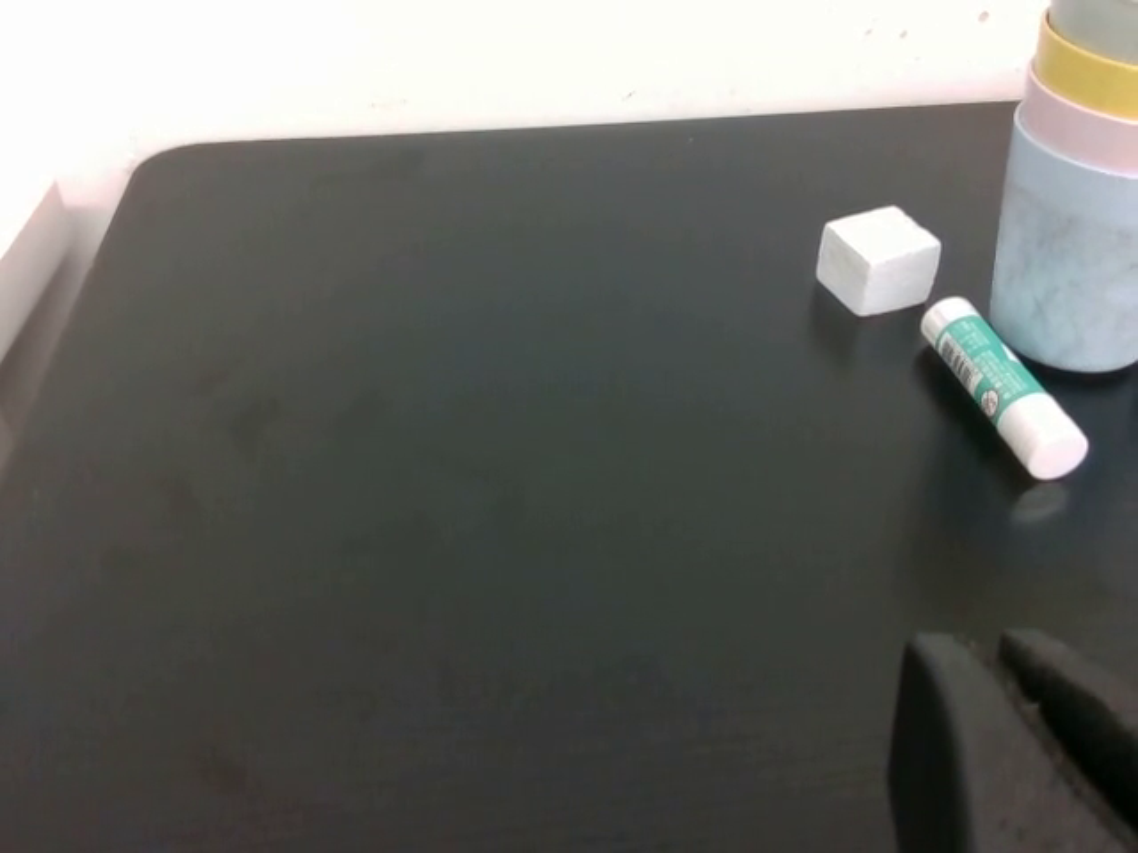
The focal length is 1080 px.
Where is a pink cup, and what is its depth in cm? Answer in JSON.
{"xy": [1092, 137], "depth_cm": 35.8}
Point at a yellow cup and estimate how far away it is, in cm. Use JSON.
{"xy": [1099, 84], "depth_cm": 34.7}
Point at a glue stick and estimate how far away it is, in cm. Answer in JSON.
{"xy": [1041, 434], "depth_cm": 36.4}
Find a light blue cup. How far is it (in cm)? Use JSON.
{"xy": [1064, 279], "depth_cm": 39.5}
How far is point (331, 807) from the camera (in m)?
0.28
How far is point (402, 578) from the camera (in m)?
0.34
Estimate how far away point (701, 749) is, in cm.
28.8
